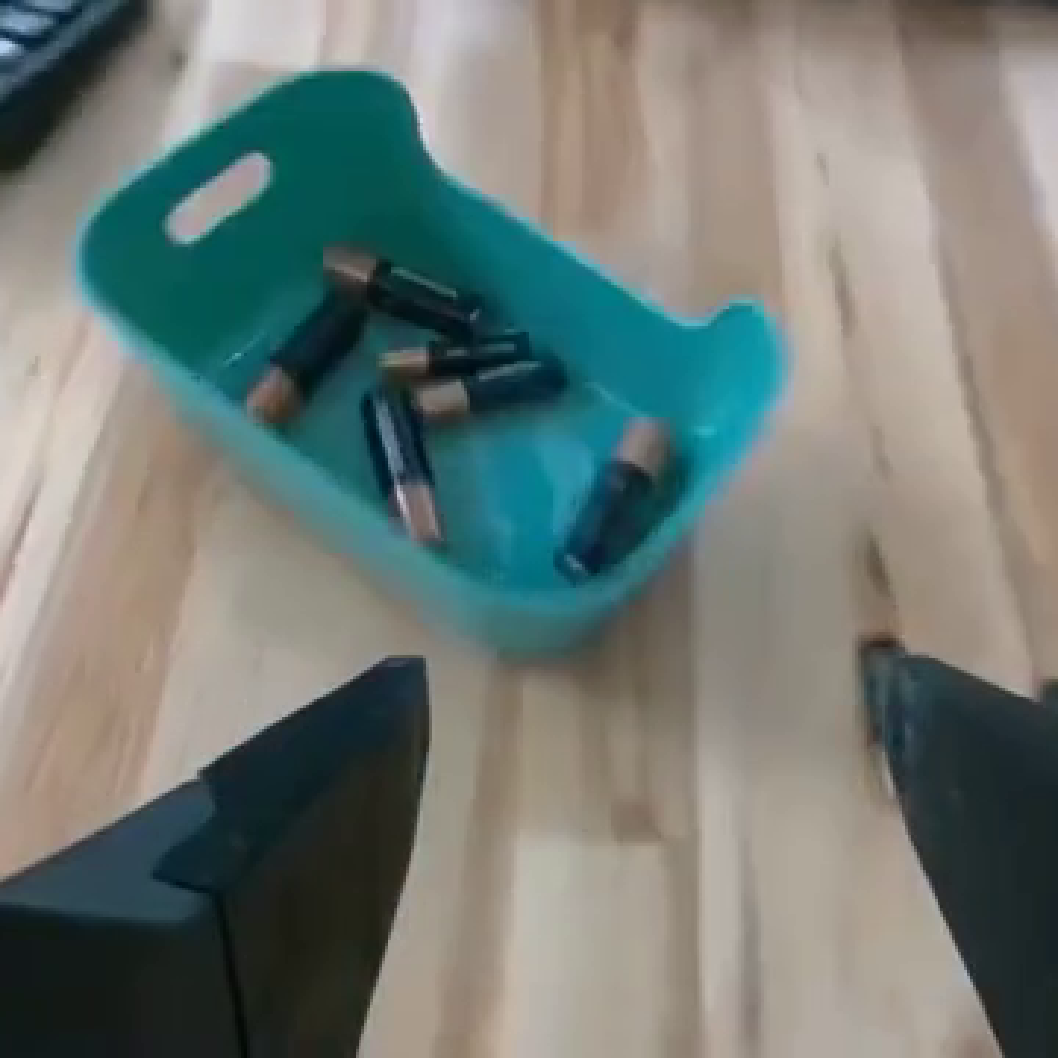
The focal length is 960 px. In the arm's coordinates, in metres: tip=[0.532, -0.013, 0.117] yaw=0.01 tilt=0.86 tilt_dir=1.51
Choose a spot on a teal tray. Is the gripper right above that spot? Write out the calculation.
Teal tray: at (553, 312)
Spot straight below the gripper: (588, 884)
Error right in the picture ≈ -0.011 m
Error up in the picture ≈ 0.148 m
Picture right, in the arm's axes = (cos(yaw), sin(yaw)) = (cos(0.01), sin(0.01)) = (1.000, 0.010)
Picture up, in the arm's axes = (-sin(yaw), cos(yaw)) = (-0.010, 1.000)
Move = error right * picture right + error up * picture up = -0.011 * (1.000, 0.010) + 0.148 * (-0.010, 1.000) = (-0.012, 0.148) m
Target = tip + move = (0.532, -0.013) + (-0.012, 0.148) = (0.520, 0.135) m
Length of the move = sqrt((-0.012)^2 + 0.148^2) = 0.148 m
Lined up (within 0.02 m)? 0.148 >= 0.02, so no
